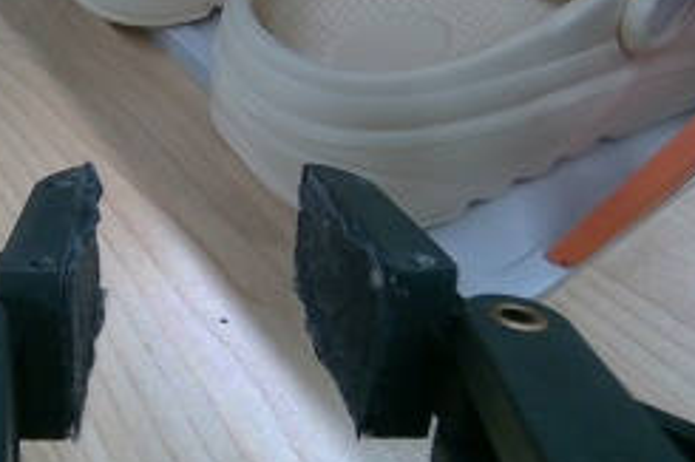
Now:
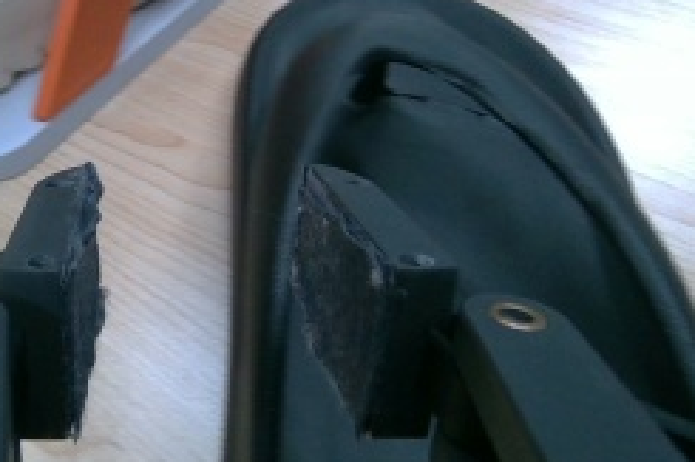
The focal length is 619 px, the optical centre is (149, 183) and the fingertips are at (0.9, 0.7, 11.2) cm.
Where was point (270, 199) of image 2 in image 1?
out of view
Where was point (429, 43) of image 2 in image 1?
out of view
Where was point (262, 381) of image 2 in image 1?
out of view
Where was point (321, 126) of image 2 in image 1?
out of view
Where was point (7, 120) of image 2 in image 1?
[488, 241]
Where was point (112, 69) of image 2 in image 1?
[655, 210]
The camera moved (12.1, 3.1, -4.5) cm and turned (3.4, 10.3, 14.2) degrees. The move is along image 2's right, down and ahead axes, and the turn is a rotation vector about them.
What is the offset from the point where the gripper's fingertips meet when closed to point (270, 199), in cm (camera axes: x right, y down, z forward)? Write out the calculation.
Match in image 1: out of view, so can't triangulate
Depth ≈ 19.7 cm
Right of the camera = (x - centre x) * depth / focal length = (270 - 149) * 19.7 / 619 = 3.9 cm
Down from the camera = (y - centre y) * depth / focal length = (199 - 183) * 19.7 / 619 = 0.5 cm
From the fingertips = (right, down, depth) - fingertips = (3.9, 0.5, 19.7) - (0.9, 0.7, 11.2) = (3.0, -0.2, 8.5) cm
Between the fingers? no
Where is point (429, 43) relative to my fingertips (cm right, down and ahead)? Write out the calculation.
Match in image 1: out of view, so can't triangulate
Depth ≈ 22.2 cm
Right of the camera = (x - centre x) * depth / focal length = (429 - 149) * 22.2 / 619 = 10.0 cm
Down from the camera = (y - centre y) * depth / focal length = (43 - 183) * 22.2 / 619 = -5.0 cm
From the fingertips = (right, down, depth) - fingertips = (10.0, -5.0, 22.2) - (0.9, 0.7, 11.2) = (9.1, -5.7, 11.0) cm
Between the fingers? no
